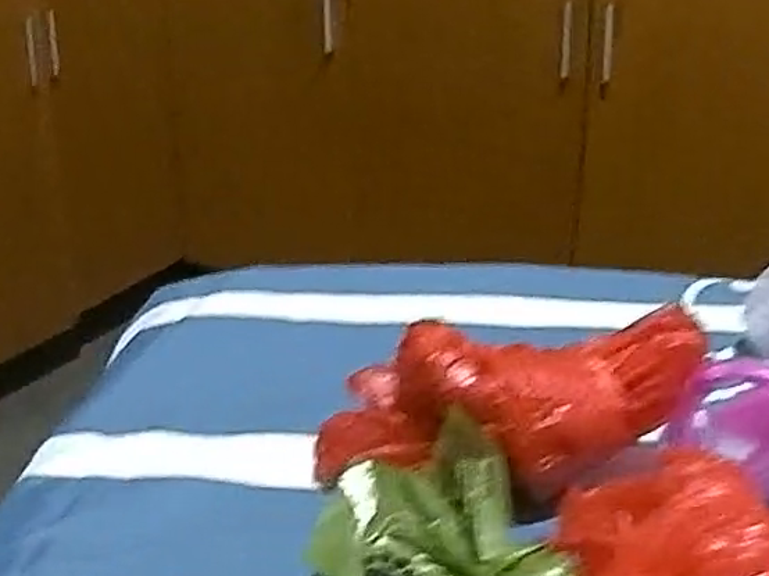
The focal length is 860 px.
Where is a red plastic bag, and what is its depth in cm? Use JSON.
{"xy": [560, 414], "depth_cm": 26.8}
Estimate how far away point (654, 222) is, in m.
1.134
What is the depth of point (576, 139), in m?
1.134
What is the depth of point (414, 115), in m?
1.238
